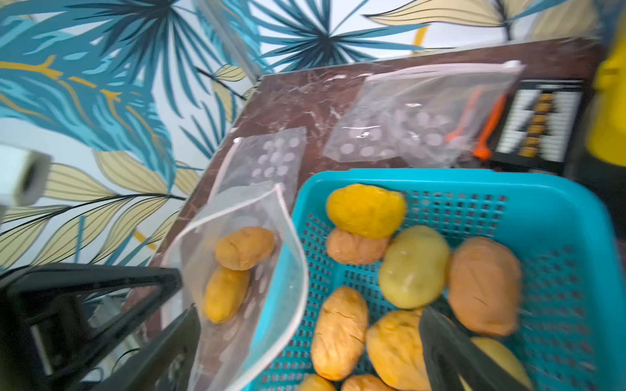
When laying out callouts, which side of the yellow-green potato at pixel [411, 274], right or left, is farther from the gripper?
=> right
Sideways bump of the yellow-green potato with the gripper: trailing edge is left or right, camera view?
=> left
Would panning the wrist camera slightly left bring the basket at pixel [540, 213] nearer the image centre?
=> no
